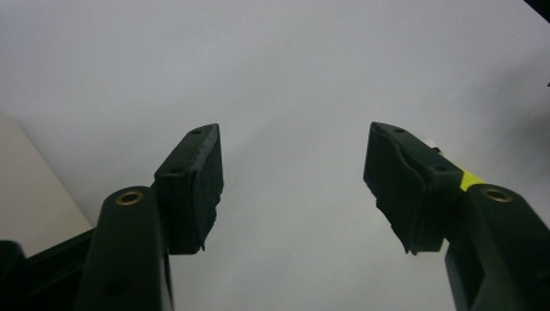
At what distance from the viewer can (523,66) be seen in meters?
0.318

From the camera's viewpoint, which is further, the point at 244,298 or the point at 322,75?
the point at 322,75

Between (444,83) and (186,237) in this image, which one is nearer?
(186,237)

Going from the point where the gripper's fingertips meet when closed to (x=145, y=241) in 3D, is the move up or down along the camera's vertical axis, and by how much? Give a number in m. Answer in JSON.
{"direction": "down", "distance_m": 0.023}

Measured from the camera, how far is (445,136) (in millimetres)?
274

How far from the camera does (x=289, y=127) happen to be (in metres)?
0.249

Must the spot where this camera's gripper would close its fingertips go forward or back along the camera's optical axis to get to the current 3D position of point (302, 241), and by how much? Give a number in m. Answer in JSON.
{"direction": "forward", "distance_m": 0.116}

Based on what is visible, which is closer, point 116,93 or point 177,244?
point 177,244

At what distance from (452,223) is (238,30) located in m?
0.251

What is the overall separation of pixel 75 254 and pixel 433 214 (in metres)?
0.092

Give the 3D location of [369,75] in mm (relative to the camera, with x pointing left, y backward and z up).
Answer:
(-93, -279, 80)

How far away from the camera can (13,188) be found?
0.641 feet

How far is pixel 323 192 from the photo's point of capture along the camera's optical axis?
23.8 centimetres

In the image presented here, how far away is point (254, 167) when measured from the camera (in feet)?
0.767

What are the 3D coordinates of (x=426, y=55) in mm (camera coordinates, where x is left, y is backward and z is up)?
(-161, -299, 108)

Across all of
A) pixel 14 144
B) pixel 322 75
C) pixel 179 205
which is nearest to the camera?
pixel 179 205

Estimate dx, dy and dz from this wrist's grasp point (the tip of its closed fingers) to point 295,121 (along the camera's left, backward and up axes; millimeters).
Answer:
(-13, -144, 26)

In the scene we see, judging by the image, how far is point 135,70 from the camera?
0.240 metres

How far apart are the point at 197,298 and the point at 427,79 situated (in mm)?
294

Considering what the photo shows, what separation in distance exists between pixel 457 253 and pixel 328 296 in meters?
0.168

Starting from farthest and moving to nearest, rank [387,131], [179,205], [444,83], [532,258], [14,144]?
[444,83]
[14,144]
[387,131]
[179,205]
[532,258]

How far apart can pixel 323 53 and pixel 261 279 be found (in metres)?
0.213

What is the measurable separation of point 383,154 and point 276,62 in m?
0.195

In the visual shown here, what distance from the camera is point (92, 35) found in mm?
242

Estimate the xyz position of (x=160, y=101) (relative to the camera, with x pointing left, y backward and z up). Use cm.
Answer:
(9.7, -23.6, 4.6)

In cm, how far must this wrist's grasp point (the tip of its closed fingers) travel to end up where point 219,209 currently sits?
13.1

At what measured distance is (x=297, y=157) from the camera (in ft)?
0.796
